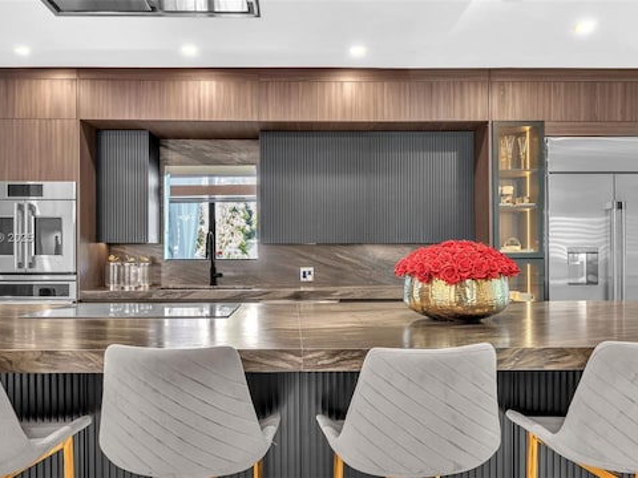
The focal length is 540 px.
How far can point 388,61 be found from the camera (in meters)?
3.64

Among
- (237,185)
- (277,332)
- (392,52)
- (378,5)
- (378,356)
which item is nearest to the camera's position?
(378,356)

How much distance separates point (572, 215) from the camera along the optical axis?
3.75 meters

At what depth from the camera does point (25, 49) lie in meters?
3.29

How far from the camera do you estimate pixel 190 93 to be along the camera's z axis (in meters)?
3.68

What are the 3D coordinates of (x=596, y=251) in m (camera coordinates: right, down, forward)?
(1.88, 0.09, 3.77)

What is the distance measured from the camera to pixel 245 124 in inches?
150

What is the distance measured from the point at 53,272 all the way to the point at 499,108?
3.28 metres

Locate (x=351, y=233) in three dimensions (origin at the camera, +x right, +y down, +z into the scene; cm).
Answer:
(24, -5, 409)

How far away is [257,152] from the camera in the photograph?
435 cm

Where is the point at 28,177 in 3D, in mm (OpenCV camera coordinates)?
(-1997, -425, 3582)

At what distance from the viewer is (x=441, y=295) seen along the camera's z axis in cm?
182

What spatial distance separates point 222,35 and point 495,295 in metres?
2.25

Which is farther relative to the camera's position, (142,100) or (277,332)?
(142,100)

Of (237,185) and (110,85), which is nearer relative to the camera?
(110,85)

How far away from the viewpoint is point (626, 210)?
3773 millimetres

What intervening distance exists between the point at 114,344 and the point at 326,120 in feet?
8.81

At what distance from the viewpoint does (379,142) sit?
13.4 feet

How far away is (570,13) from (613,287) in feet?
6.02

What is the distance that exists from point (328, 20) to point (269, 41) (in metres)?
0.44

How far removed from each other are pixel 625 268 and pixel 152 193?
134 inches

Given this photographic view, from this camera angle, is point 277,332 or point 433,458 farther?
point 277,332

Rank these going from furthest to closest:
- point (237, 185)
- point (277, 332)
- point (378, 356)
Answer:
point (237, 185) > point (277, 332) > point (378, 356)
